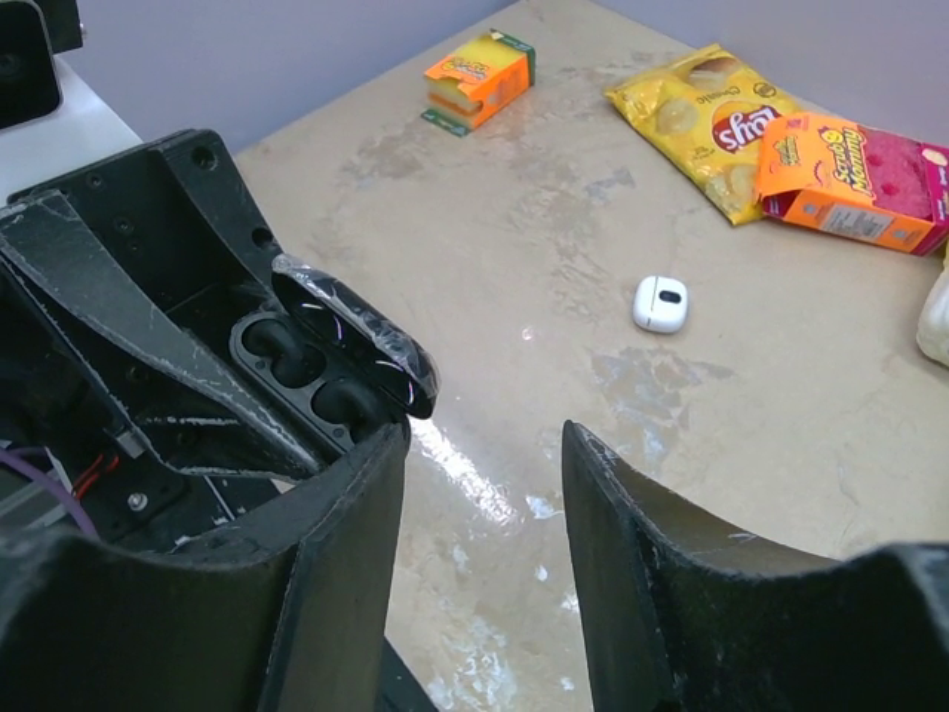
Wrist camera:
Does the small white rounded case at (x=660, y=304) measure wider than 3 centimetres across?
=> yes
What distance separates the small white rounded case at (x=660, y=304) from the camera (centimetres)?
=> approximately 49.7 centimetres
